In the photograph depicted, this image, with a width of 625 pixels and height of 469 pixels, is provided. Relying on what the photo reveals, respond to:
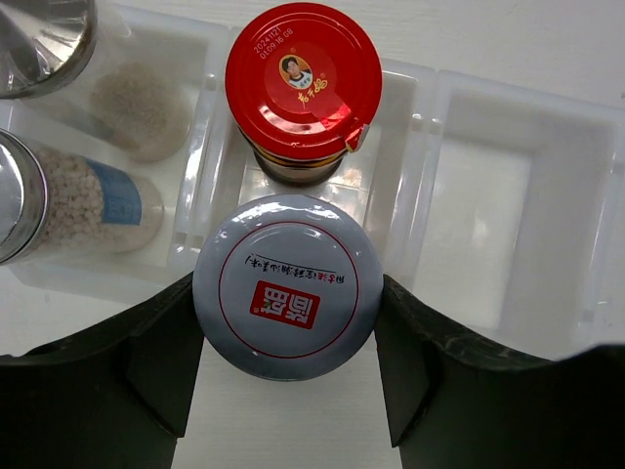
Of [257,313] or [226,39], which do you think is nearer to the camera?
[257,313]

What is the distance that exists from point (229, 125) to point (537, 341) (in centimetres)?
24.4

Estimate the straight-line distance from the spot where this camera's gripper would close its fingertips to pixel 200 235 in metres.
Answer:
0.09

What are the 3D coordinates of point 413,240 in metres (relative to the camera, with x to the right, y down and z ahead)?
(0.061, 0.001, 0.217)

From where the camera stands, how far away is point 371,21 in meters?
0.29

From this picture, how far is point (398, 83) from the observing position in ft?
0.73

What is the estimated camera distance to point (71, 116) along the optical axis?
0.18 meters

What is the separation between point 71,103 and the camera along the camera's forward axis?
0.17 metres

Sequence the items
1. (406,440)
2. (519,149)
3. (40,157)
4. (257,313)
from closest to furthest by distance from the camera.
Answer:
1. (406,440)
2. (257,313)
3. (40,157)
4. (519,149)

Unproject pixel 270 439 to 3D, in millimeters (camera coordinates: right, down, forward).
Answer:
(-27, 157, 297)

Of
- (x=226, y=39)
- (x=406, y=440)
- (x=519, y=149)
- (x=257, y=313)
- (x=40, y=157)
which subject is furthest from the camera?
(x=519, y=149)

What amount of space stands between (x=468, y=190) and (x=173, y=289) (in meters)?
0.25

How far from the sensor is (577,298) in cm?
22.8

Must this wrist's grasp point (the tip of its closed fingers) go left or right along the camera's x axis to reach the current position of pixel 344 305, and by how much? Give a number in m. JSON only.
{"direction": "right", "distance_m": 0.018}

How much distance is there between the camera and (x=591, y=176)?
0.23 m

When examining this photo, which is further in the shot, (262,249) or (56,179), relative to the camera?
(56,179)

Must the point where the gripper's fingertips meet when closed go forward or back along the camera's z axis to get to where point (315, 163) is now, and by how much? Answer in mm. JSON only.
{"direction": "forward", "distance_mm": 24}

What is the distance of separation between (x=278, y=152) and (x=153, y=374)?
9.9 cm

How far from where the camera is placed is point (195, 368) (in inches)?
5.03

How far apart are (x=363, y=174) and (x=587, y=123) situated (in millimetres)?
142

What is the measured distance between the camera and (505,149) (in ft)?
0.97

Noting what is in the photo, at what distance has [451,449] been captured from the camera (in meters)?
0.07

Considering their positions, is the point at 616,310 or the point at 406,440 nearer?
the point at 406,440

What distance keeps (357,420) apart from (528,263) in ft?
0.58

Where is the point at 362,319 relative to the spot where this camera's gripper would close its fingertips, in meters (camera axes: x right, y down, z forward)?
(0.024, 0.009, -0.028)

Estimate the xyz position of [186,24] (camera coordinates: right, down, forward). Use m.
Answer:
(-0.067, -0.119, 0.213)

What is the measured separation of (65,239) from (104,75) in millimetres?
76
